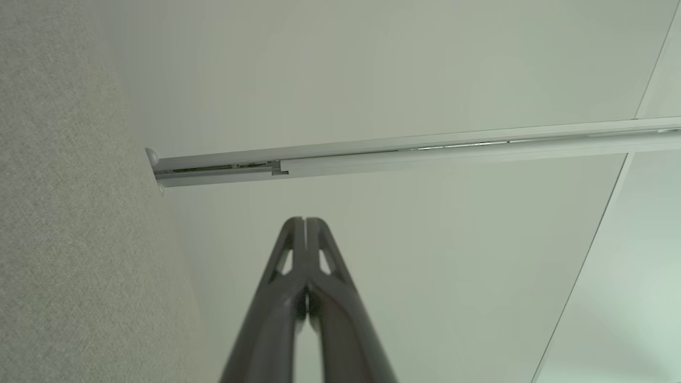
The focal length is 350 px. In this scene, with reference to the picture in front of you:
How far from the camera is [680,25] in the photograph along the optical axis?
0.726 m

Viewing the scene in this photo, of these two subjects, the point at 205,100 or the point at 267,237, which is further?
the point at 267,237

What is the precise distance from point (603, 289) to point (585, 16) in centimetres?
75.4

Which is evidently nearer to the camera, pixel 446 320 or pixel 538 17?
pixel 538 17

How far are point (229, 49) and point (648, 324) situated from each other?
4.758ft

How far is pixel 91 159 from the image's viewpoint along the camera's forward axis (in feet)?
0.835

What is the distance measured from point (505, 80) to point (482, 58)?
0.071 m

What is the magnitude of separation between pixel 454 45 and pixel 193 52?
47.8 centimetres

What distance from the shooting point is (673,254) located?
3.296ft

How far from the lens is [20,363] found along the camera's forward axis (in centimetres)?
16.1

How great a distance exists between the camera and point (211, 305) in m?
0.875

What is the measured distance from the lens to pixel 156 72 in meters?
0.619

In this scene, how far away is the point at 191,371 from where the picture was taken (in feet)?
1.342

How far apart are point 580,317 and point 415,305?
52.9 centimetres

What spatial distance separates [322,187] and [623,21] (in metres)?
0.670

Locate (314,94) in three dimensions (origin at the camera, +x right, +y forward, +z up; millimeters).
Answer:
(-51, 682, 186)

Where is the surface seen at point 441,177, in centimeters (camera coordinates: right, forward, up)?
(22.1, 79.7, 2.9)

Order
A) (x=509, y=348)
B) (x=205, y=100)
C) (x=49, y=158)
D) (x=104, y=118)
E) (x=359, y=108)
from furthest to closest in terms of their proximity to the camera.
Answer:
(x=509, y=348) > (x=359, y=108) > (x=205, y=100) > (x=104, y=118) > (x=49, y=158)

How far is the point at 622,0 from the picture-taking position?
689mm

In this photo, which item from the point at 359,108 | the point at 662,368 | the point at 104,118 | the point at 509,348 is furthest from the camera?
the point at 662,368

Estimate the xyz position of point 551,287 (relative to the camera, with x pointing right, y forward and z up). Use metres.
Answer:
(0.581, 1.000, -0.265)

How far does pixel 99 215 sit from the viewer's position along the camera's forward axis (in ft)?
0.833

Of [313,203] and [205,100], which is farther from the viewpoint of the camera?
[313,203]
